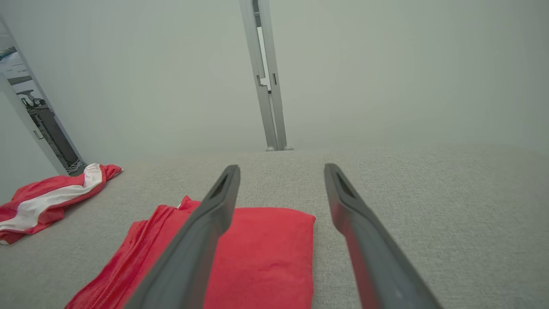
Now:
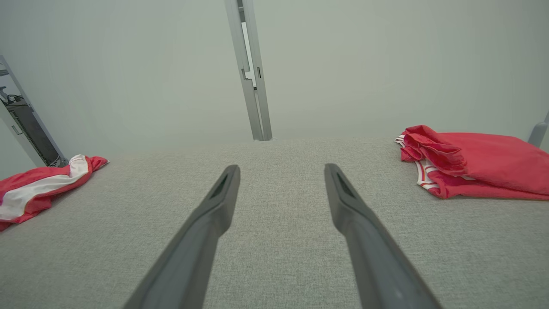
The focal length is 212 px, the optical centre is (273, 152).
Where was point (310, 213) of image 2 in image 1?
[331, 240]
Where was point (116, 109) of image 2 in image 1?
[132, 115]
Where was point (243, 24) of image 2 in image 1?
[259, 29]
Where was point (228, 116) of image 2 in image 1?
[242, 123]
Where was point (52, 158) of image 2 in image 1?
[72, 160]
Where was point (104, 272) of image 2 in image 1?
hidden
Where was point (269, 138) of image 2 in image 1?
[284, 146]
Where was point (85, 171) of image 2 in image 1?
[99, 180]
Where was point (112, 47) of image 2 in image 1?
[129, 54]
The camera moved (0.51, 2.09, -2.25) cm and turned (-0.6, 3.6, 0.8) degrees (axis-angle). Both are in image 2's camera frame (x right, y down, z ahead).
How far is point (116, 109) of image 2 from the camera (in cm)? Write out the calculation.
Match in image 1: (132, 115)
Lens distortion: small
Corrected for the turn = (132, 115) rotated by (0.6, -3.6, -0.8) degrees = (111, 113)
Disparity in x = 111 − 116 = -5 px, too small to triangulate
Estimated depth ≈ 84.6 cm
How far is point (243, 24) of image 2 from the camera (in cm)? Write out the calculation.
Match in image 1: (259, 29)
Lens distortion: small
Corrected for the turn = (259, 29) rotated by (0.6, -3.6, -0.8) degrees = (244, 26)
Disparity in y = 26 − 24 = 2 px, too small to triangulate
Estimated depth ≈ 66.3 cm
